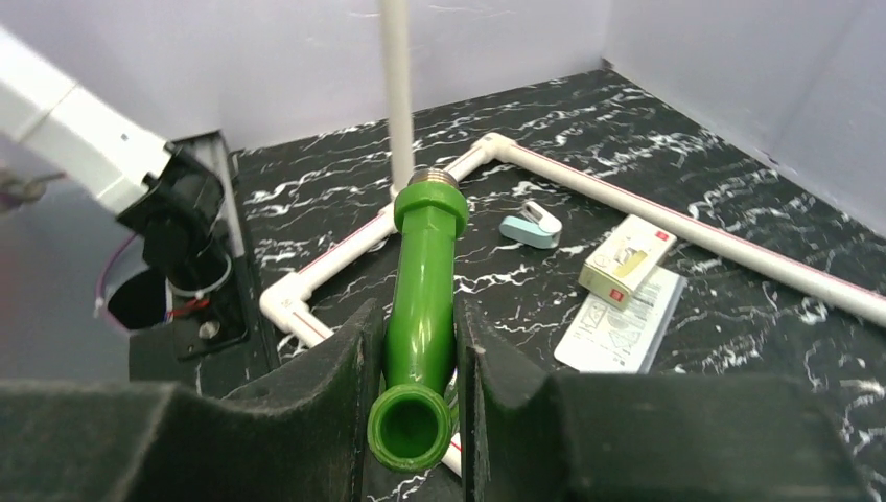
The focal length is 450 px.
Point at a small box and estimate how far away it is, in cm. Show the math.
Pixel: (620, 264)
Edges: (604, 242), (647, 275)
Apparent size = √((647 − 604)² + (275 − 242)²) = 54 px
Actual size ≈ 5.4 cm
Distance = focal length × actual size ÷ apparent size = 450 × 5.4 ÷ 54 = 45.0 cm
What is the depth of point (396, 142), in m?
0.48
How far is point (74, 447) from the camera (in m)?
0.03
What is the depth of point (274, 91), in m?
0.70
